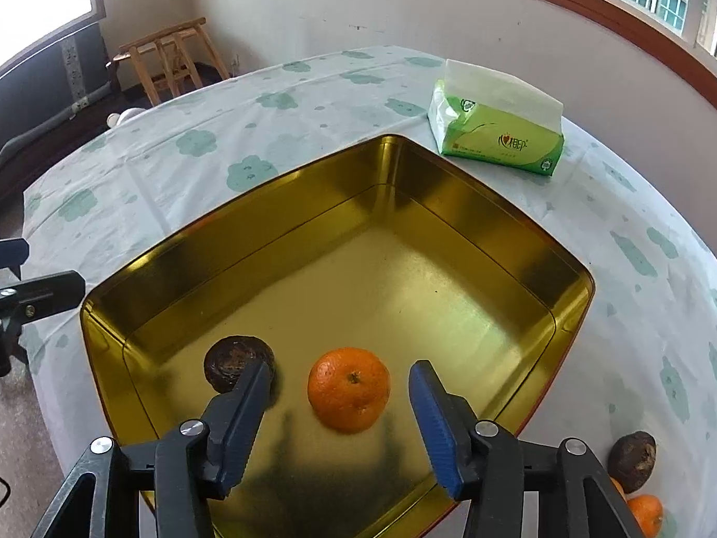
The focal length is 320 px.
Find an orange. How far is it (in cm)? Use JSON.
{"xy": [349, 382], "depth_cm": 13.3}
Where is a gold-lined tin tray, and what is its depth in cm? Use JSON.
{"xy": [378, 248], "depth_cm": 21.5}
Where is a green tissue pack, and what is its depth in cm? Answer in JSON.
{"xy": [485, 114], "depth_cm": 24.7}
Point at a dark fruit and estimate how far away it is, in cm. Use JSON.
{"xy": [230, 354], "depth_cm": 14.7}
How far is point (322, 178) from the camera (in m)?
0.203
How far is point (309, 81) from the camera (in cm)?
40.1
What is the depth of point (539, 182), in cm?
27.3
